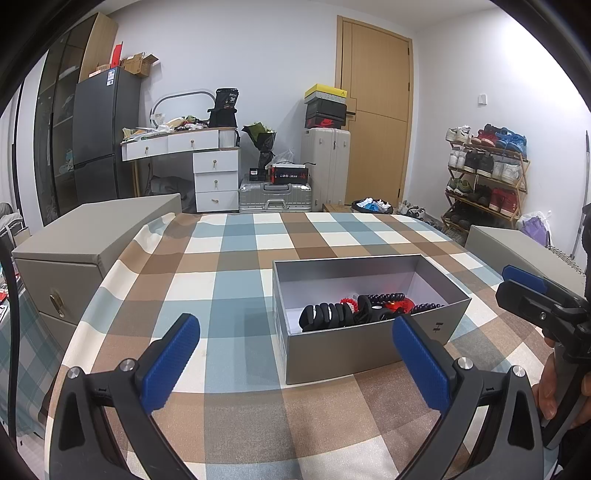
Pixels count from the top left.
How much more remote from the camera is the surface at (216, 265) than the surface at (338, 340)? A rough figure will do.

18 cm.

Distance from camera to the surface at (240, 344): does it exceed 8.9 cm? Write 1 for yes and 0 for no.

1

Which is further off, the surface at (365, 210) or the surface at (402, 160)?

The surface at (402, 160).

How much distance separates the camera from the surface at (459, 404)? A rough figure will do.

4 cm.

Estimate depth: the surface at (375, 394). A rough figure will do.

16 cm.

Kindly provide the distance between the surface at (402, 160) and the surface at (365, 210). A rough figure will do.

145 cm.

